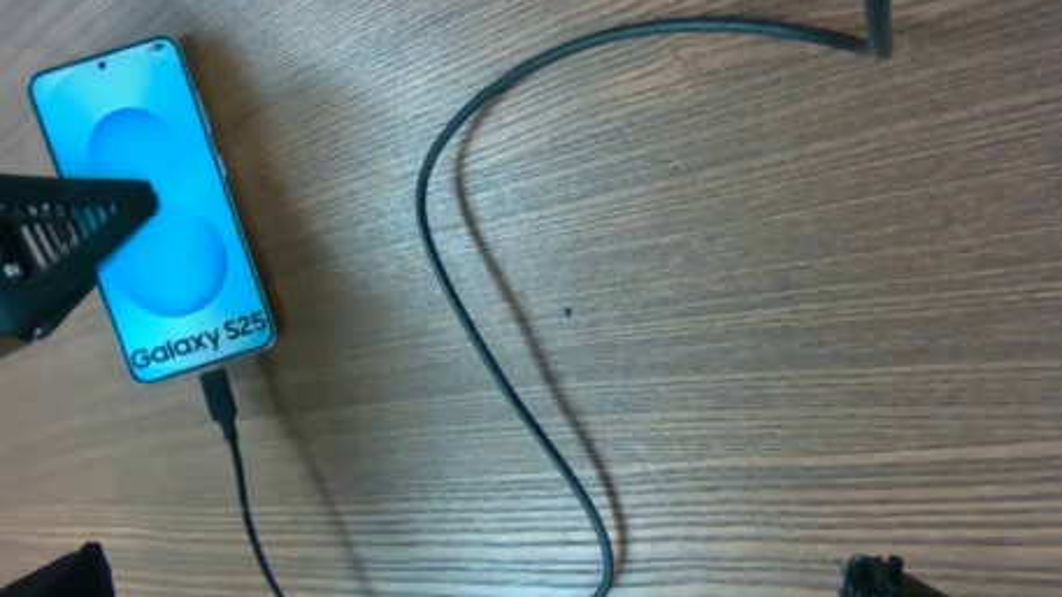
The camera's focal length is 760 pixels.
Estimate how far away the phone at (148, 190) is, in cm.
32.9
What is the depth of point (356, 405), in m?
0.337
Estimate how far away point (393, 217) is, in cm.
30.0
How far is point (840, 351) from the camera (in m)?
0.227
